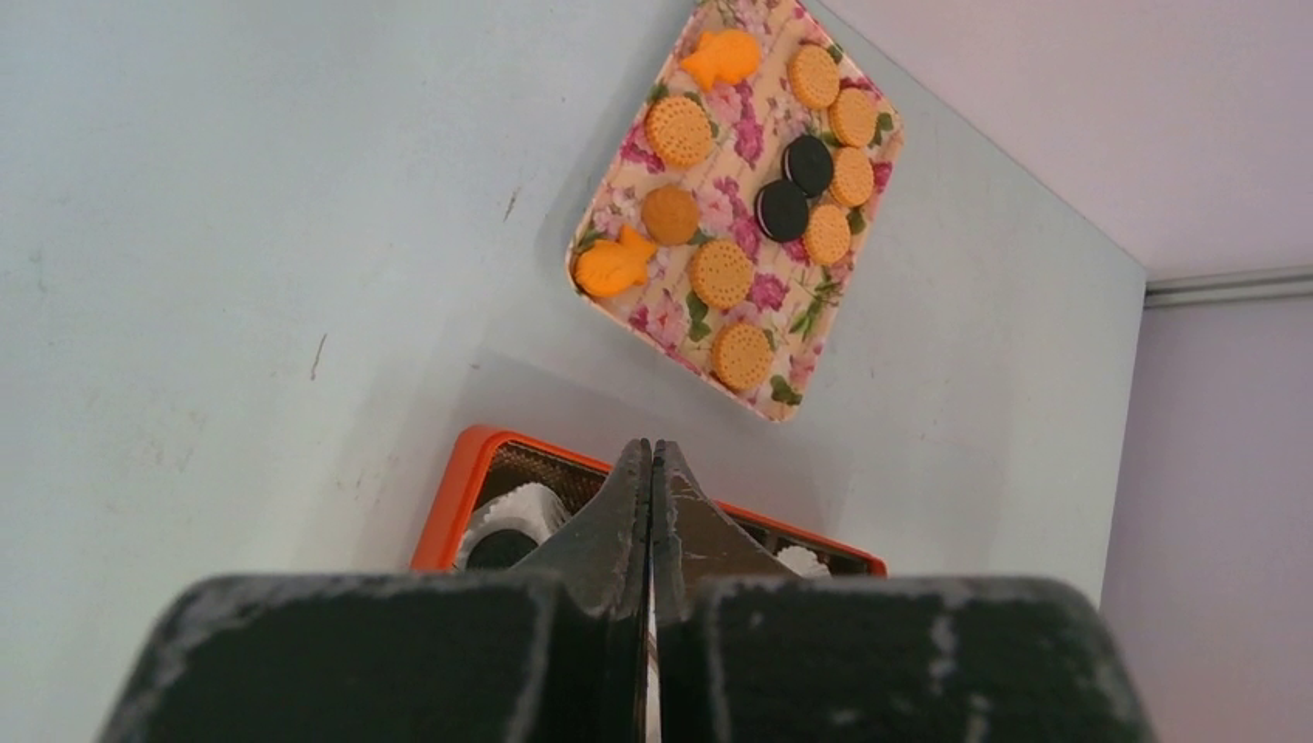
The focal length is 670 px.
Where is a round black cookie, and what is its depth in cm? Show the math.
Location: (781, 200)
Endpoints: (782, 180), (782, 242)
Span in the image = 242 − 180 = 62 px
Actual span ≈ 4.6 cm
Distance from the camera = focal length × actual span ÷ span in the image = 670 × 4.6 ÷ 62 = 49.7 cm
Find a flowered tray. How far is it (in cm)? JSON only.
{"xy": [759, 116], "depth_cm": 49.5}
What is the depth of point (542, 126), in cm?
41.2
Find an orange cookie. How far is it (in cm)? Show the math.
Location: (677, 123)
Endpoints: (662, 98), (695, 163)
Span in the image = √((695 − 662)² + (163 − 98)²) = 73 px
Actual span ≈ 4.7 cm
Distance from the camera = focal length × actual span ÷ span in the image = 670 × 4.7 ÷ 73 = 43.1 cm
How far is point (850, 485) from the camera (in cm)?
55.2
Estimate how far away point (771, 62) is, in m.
0.503
